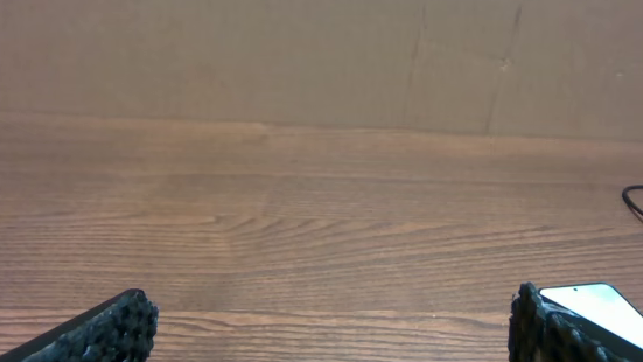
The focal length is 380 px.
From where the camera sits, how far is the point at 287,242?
0.373 meters

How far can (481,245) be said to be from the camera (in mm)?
380

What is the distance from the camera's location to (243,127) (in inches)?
23.60

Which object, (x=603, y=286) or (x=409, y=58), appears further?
(x=409, y=58)

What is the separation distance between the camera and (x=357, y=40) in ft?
1.824

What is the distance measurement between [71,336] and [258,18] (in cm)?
54.1

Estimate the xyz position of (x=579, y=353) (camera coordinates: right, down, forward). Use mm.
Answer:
(49, 33, 70)

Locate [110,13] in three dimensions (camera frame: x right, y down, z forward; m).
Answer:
(-0.298, -0.237, 0.539)

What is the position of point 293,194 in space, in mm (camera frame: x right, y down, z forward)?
(-32, 15, 445)

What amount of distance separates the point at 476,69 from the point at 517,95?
8.6 cm

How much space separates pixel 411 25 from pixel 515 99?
21.6 centimetres

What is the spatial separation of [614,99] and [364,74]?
0.422 m

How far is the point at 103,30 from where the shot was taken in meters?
0.550

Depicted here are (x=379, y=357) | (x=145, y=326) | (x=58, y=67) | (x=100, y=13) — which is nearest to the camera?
(x=145, y=326)

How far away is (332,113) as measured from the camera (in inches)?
24.14

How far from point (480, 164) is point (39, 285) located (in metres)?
0.517

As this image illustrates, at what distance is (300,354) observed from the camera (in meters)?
0.270

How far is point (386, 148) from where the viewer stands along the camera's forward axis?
22.02 inches

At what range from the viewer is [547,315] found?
0.262 ft

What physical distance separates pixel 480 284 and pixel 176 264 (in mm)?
270

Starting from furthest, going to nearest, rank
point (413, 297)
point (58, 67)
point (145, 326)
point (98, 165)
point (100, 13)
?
1. point (58, 67)
2. point (100, 13)
3. point (98, 165)
4. point (413, 297)
5. point (145, 326)

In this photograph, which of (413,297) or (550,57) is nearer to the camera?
(413,297)

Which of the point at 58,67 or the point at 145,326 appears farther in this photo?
the point at 58,67
